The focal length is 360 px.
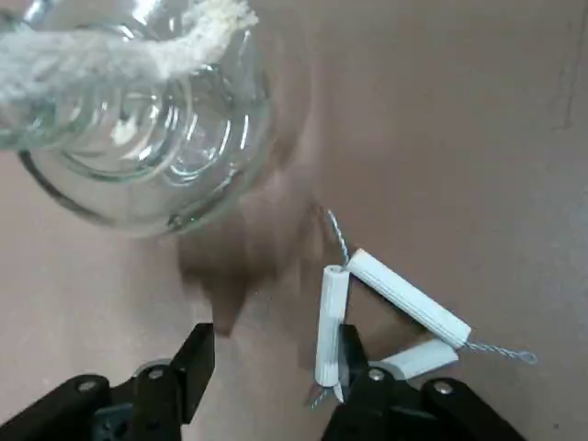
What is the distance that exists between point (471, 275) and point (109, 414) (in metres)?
0.14

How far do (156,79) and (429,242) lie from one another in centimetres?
12.3

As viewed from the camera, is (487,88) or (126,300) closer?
(487,88)

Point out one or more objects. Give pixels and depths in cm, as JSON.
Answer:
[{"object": "alcohol lamp", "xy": [138, 120], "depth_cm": 7.9}, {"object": "clay triangle", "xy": [390, 309], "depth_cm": 16.0}]

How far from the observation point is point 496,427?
0.08 meters

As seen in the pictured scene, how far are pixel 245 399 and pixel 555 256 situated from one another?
0.15 meters

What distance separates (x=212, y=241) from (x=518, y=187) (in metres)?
0.13

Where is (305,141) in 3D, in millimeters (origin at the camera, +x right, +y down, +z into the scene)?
(4, -34, 145)

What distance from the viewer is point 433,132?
14.2 cm

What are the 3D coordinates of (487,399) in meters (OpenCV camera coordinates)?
(0.091, 0.083, 0.168)

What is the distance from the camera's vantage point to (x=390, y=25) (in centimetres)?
13.3

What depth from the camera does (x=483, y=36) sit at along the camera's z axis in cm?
13.3

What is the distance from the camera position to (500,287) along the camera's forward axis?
15.5 centimetres

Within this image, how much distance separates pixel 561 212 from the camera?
14.6cm

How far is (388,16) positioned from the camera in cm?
13.3

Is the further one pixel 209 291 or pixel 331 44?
pixel 209 291

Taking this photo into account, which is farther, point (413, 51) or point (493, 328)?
point (493, 328)

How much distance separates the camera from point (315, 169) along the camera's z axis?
147mm
